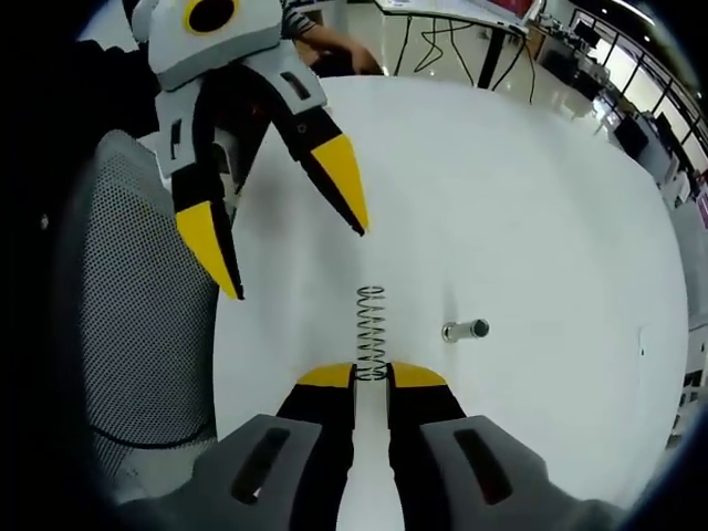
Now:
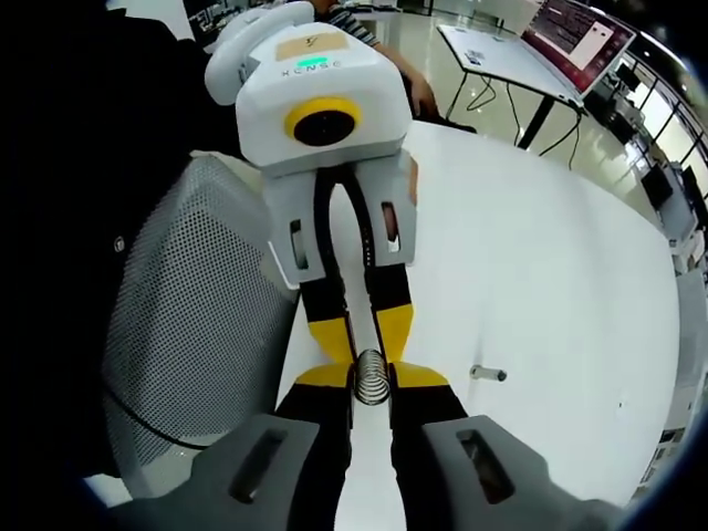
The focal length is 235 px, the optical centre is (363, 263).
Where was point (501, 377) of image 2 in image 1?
[481, 331]
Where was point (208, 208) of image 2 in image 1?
[122, 185]
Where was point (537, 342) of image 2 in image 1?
[527, 284]
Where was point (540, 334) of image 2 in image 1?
[530, 274]
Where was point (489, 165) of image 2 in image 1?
[434, 103]
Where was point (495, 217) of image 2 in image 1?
[446, 149]
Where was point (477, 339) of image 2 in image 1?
[444, 287]
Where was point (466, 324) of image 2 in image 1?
[425, 270]
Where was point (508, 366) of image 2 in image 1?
[494, 319]
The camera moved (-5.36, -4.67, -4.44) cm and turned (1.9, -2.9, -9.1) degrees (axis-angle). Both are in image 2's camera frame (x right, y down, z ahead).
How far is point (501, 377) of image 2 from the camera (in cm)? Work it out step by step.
In image 1: (481, 331)
Lens distortion: too large to triangulate
Estimated depth ≈ 16.7 cm
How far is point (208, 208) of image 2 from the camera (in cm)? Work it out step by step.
In image 1: (122, 185)
Lens distortion: too large to triangulate
Estimated depth ≈ 16.5 cm
